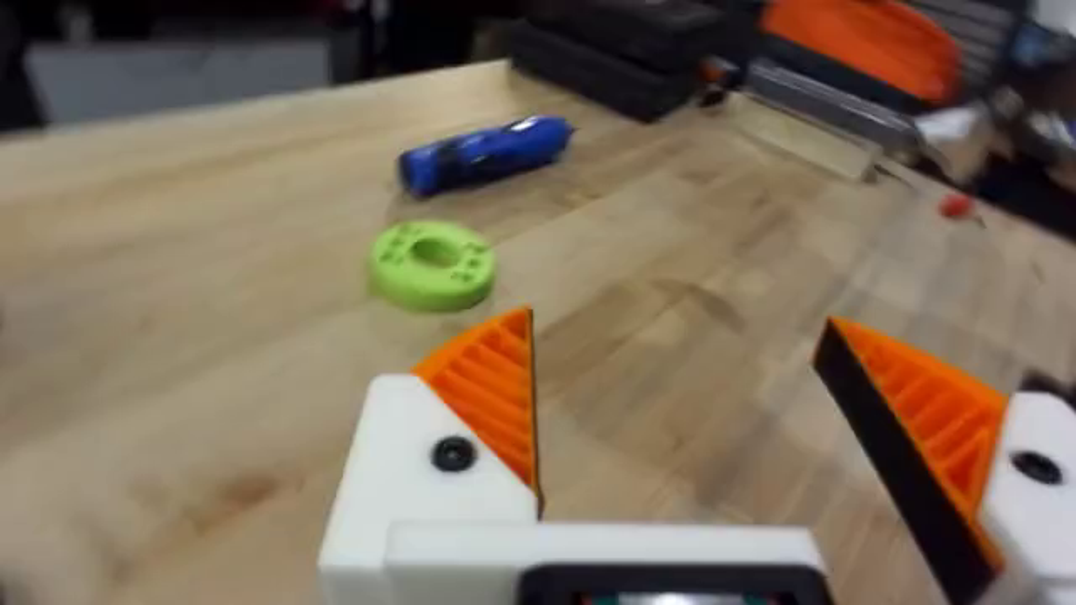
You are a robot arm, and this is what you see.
Could you tell me the width of the lime-green round disc at [432, 266]? No need to be exact.
=> 9 cm or so.
What's the actual width across the screwdriver at [485, 153]? No need to be exact.
=> It measures about 5 cm.
What distance separates the lime-green round disc at [432, 266] from the camera? No need to be exact.
=> Approximately 46 cm.
Please identify which of the wooden table at [185, 336] and the screwdriver at [485, 153] is nearest the camera.
=> The wooden table is nearer.
